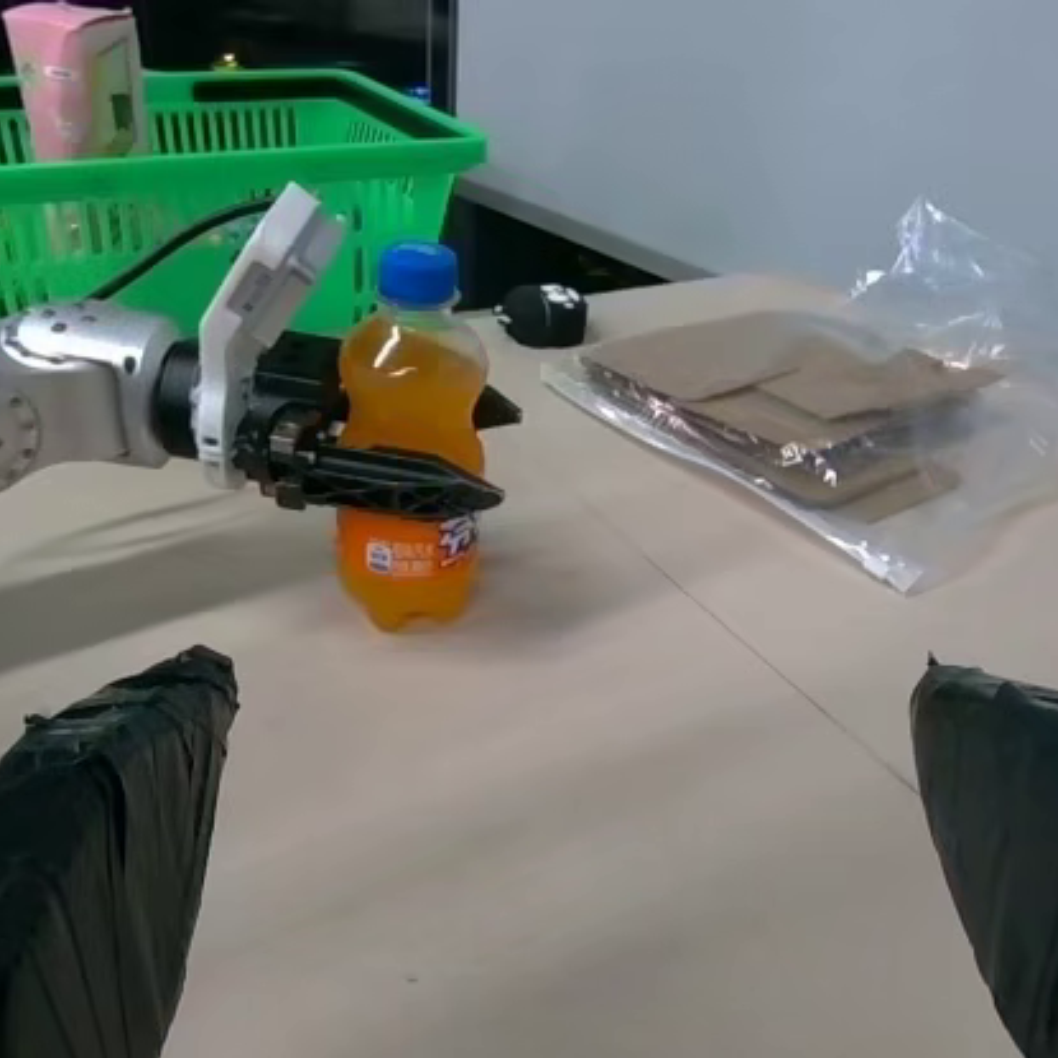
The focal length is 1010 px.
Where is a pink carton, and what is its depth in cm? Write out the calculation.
Pixel: (72, 75)
Endpoints: (20, 86), (139, 74)
Size in the image = √((139 − 20)² + (86 − 74)²) = 120 px
True size ≈ 7.4 cm
Distance from the camera = focal length × true size / size in the image = 1010 × 7.4 / 120 = 62.3 cm
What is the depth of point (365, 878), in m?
0.316
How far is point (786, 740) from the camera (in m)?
0.370
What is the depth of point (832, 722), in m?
0.378
